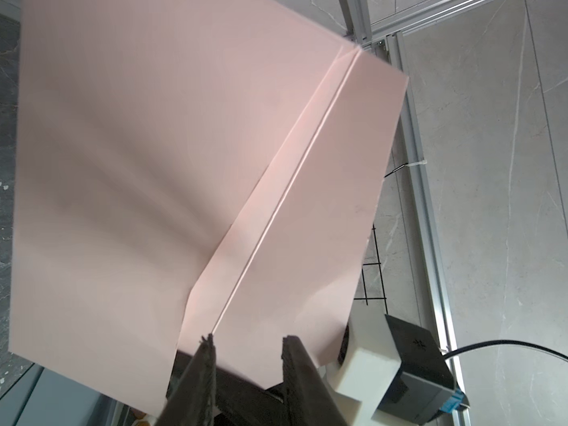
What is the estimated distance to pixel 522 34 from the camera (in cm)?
55.0

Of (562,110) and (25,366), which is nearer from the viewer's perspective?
(25,366)

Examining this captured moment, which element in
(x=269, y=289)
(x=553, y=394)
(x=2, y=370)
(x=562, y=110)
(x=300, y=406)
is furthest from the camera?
(x=553, y=394)

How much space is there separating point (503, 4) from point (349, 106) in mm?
693

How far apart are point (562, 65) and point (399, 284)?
47.5 centimetres

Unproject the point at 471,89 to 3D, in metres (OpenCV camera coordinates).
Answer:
(0.369, -0.231, 0.583)

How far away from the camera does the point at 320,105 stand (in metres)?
0.091

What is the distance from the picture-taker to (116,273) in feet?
0.419

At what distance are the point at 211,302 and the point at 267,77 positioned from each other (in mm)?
101

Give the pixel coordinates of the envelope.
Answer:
[158,161]

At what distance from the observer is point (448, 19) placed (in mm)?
584

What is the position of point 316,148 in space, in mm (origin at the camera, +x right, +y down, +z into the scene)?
(11, -22, 98)

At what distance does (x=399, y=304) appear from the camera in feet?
2.182

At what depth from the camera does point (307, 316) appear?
13.3cm

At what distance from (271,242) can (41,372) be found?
39.4cm

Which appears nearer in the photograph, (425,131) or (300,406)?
(300,406)

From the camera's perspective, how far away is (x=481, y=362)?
2.021 ft

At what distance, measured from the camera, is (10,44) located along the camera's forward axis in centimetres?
30.9
